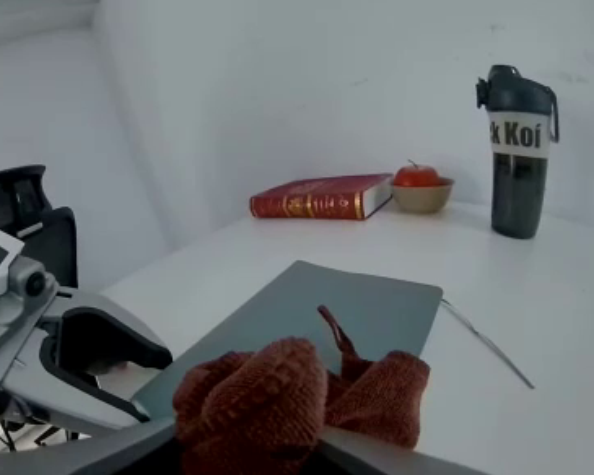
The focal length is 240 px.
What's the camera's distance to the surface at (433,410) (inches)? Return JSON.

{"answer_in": 4.6}

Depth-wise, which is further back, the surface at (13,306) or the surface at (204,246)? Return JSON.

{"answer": "surface at (204,246)"}

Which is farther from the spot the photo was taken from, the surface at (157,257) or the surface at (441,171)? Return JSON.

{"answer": "surface at (157,257)"}

